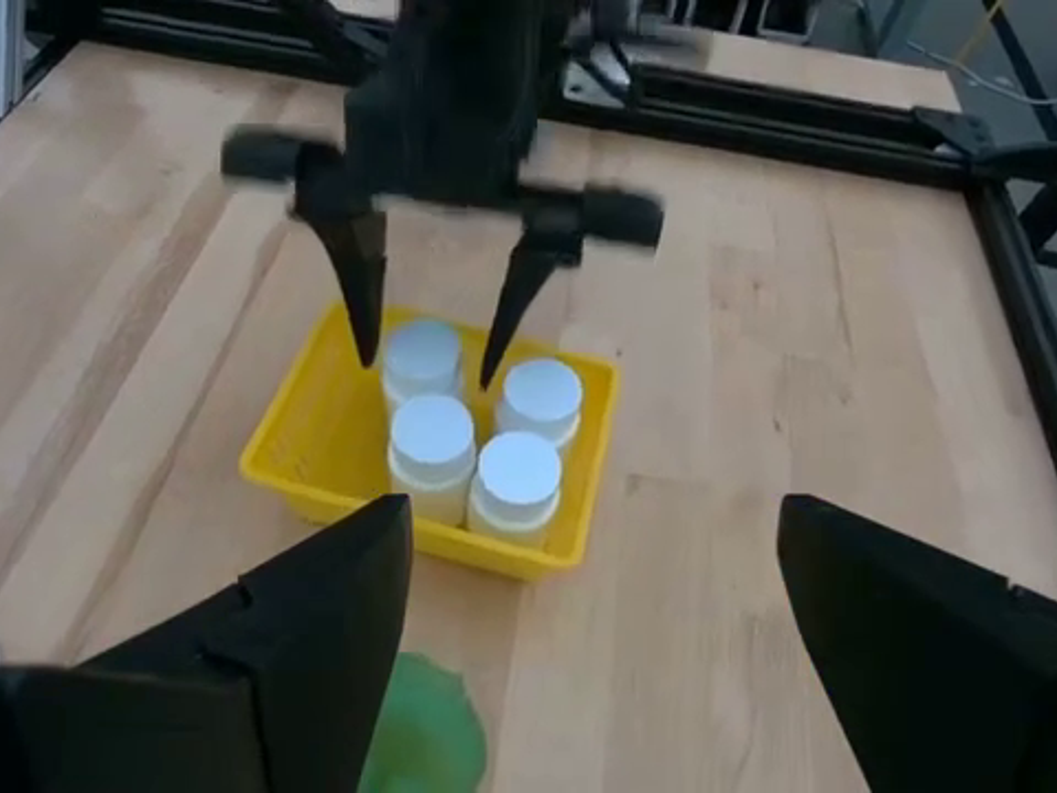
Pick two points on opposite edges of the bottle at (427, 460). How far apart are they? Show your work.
True span ≈ 3.7 cm
Endpoints: (388, 460), (474, 460)
Span in pixels = 474 - 388 = 86 px
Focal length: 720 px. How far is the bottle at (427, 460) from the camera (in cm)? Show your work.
Distance = focal length · true span / span in pixels = 720 · 3.7 / 86 = 31.0 cm
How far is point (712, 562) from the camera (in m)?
0.363
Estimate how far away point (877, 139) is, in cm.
56.2
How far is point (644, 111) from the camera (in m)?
0.549
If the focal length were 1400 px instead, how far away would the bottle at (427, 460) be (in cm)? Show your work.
Distance = focal length · true span / span in pixels = 1400 · 3.7 / 86 = 60.2 cm
